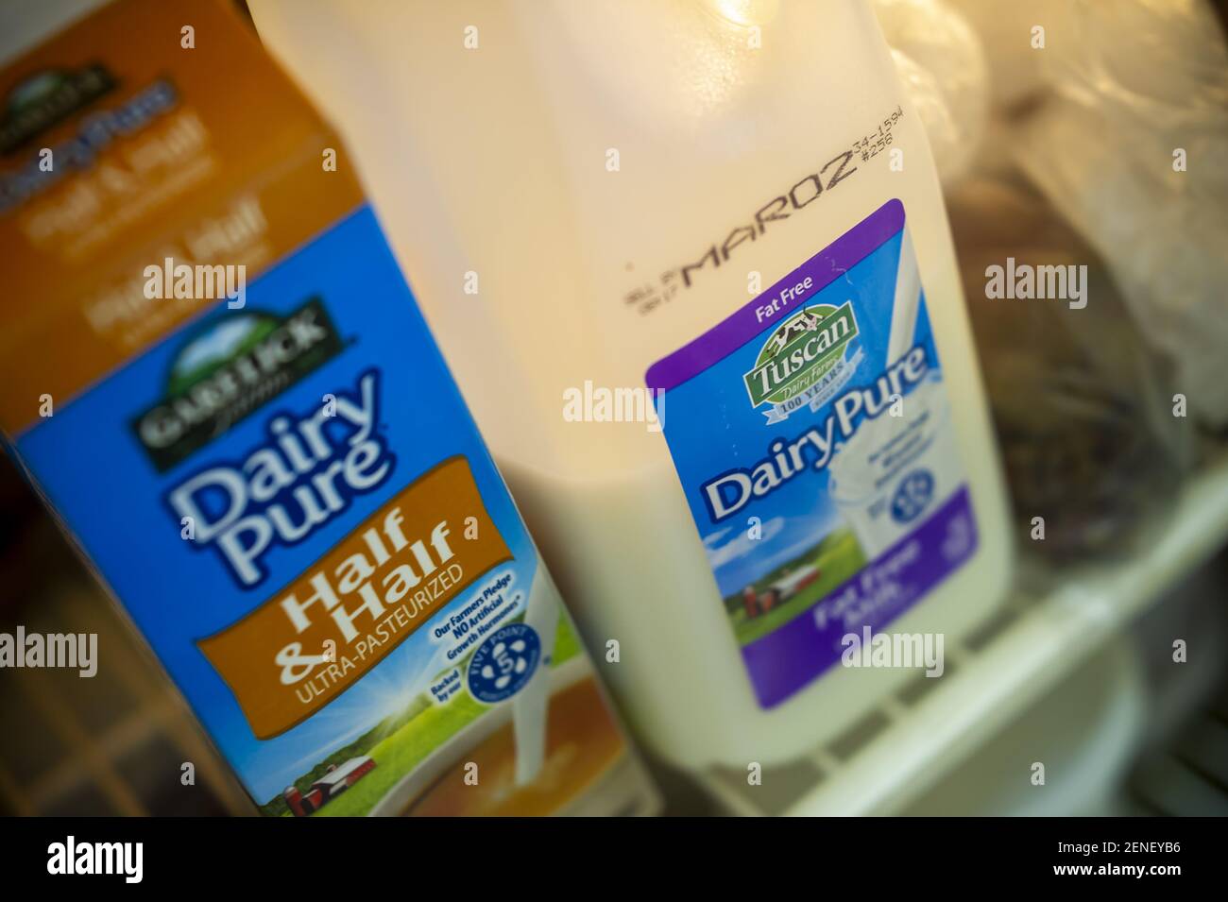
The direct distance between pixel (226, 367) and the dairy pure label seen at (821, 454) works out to 13.8 cm.
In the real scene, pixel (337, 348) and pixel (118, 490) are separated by 4.6 cm, point to point.
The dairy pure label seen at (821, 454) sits 34.9 cm from the camera.
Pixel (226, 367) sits 27.3 cm from the camera.
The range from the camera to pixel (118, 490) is 27.4 cm.
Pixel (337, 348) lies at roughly 28.3 cm from the camera.
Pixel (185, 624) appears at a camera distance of 28.9 cm.
